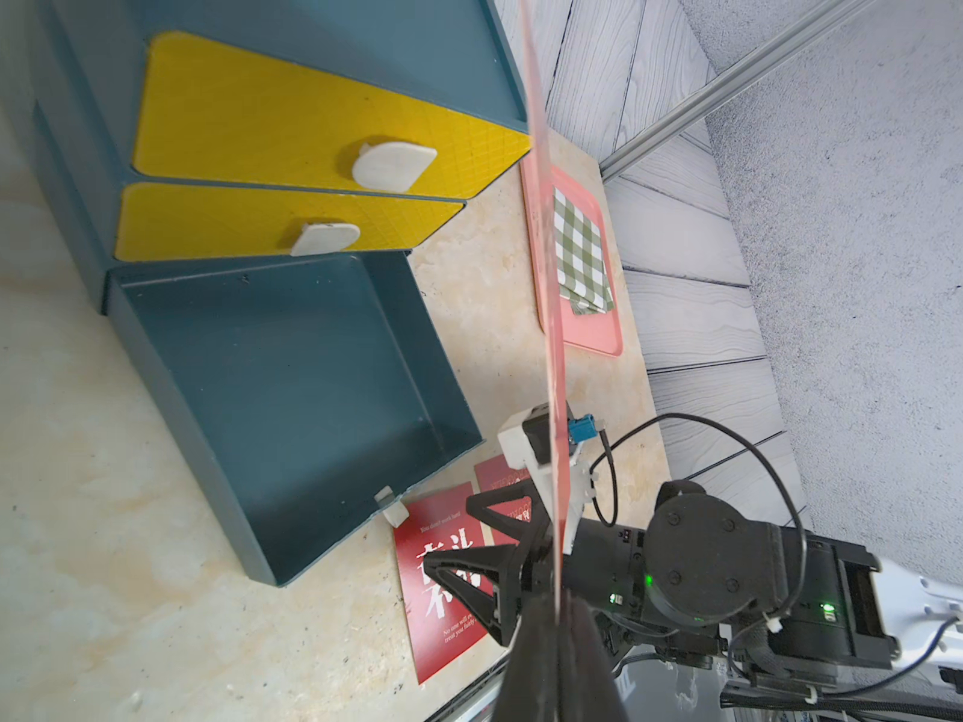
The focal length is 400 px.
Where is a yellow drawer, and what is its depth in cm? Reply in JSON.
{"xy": [247, 116], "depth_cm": 14.4}
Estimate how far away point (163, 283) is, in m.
0.269
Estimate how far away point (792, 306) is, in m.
0.706
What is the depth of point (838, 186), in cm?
66.1
